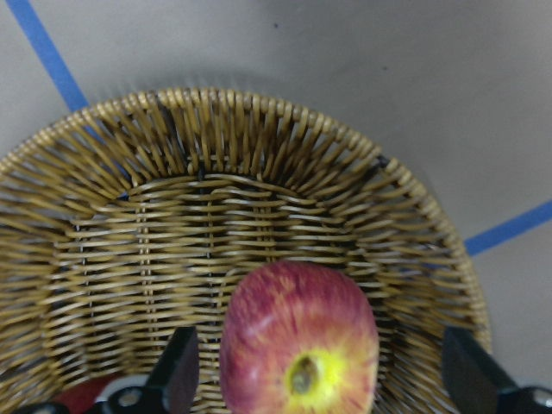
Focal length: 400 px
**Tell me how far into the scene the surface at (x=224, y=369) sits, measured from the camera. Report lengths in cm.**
I'd say 15.3 cm.

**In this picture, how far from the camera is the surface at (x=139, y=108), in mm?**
Around 166 mm.

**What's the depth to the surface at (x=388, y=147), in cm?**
Looks like 20.3 cm.

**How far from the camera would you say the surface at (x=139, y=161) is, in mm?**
It's roughly 190 mm from the lens.

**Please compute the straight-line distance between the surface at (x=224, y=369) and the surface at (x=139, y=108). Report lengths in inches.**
They're about 4.4 in apart.

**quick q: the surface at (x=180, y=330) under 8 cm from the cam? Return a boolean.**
false

